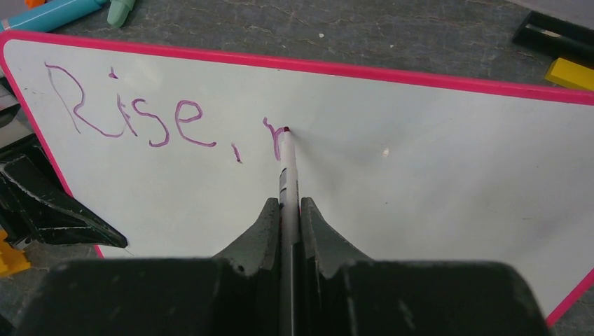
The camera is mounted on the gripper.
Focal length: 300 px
The depth of pixel (484, 208) is 0.18 metres.
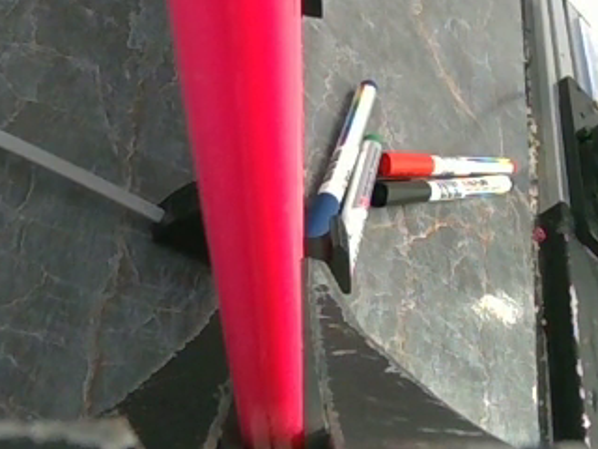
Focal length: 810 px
The depth of pixel (45, 189) is 0.24 metres.
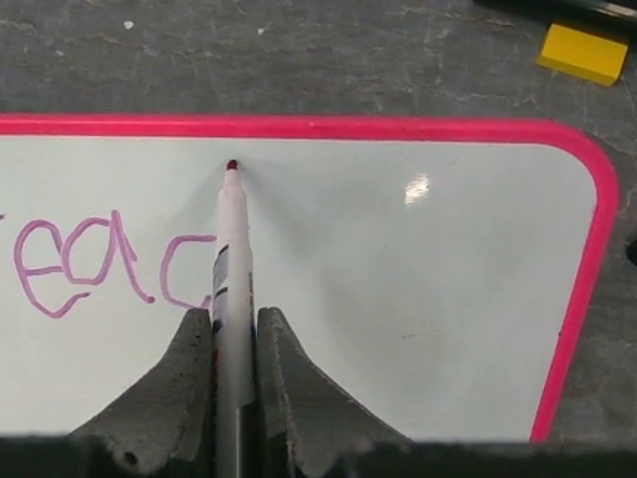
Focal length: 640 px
The depth of pixel (116, 99) is 0.44 metres.
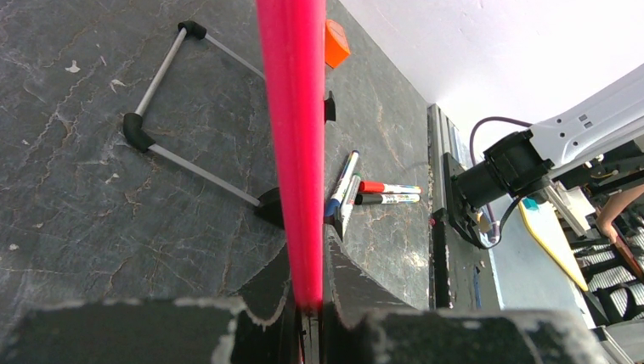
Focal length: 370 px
The depth of pixel (171, 267) is 0.20 metres.
